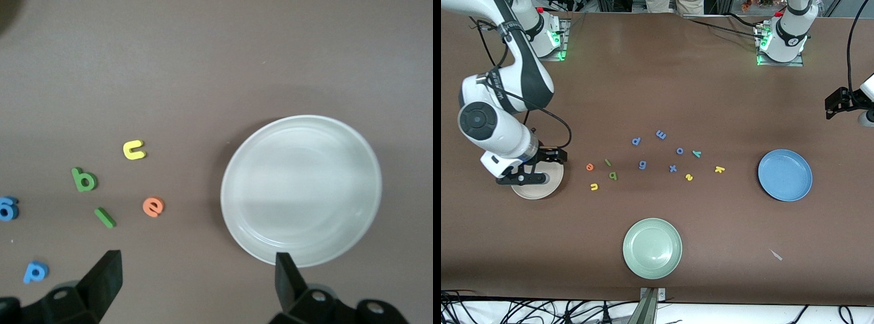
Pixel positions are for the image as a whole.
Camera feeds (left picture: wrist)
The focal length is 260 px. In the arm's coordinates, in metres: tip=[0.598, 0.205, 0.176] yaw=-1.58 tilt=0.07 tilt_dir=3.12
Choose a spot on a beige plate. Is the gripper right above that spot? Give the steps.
Beige plate: pixel (301, 190)
Where the gripper would land: (208, 182)
Offset right in the image: about 0.121 m
Offset up in the image: about -0.010 m
Image right, in the arm's axes = (cos(yaw), sin(yaw)) = (cos(-1.58), sin(-1.58)) = (-0.009, -1.000)
Image up, in the arm's axes = (-sin(yaw), cos(yaw)) = (1.000, -0.009)
Move = offset right * image right + offset up * image up = 0.121 * (-0.009, -1.000) + (-0.010) * (1.000, -0.009) = (-0.011, -0.121) m
Goal = tip + move = (0.598, 0.205) + (-0.011, -0.121) = (0.587, 0.084) m
Length of the move = sqrt((-0.011)^2 + (-0.121)^2) = 0.121 m
Lined up (within 0.02 m)? 0.121 >= 0.02, so no
